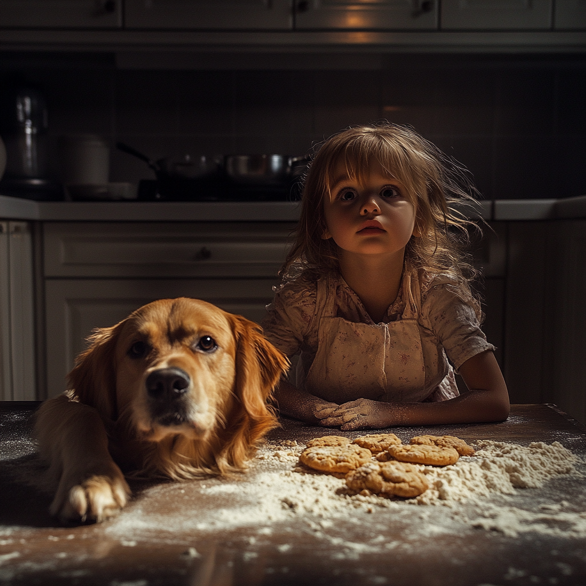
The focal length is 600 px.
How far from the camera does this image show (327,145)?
4.27 ft

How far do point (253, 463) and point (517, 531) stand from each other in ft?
1.11

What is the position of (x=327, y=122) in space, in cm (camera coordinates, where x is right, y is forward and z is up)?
(17, 298, 85)

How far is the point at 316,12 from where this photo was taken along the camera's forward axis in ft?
8.00

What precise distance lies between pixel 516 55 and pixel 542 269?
117cm

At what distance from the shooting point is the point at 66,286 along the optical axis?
2240 mm

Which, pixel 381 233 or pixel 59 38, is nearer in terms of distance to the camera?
pixel 381 233

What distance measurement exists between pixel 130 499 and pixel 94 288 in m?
1.70

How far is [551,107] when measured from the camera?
9.70 ft

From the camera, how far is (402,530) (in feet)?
1.91

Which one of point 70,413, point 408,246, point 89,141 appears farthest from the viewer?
point 89,141

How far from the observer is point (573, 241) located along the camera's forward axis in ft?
6.91

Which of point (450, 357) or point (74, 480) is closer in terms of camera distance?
point (74, 480)

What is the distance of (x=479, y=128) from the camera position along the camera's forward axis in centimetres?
299

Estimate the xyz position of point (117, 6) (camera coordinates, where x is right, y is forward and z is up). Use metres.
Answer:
(-0.71, 2.43, 1.17)

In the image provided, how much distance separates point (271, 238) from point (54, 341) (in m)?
0.91

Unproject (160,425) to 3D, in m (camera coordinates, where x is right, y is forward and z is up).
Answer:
(-0.16, 0.72, -0.16)

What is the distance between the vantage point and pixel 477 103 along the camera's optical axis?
2971 millimetres

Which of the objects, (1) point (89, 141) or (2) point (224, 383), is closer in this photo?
(2) point (224, 383)

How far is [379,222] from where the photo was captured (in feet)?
3.77

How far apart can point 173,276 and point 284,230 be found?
1.48ft

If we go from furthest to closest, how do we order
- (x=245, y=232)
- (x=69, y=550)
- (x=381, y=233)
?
1. (x=245, y=232)
2. (x=381, y=233)
3. (x=69, y=550)

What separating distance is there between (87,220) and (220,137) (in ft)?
3.36
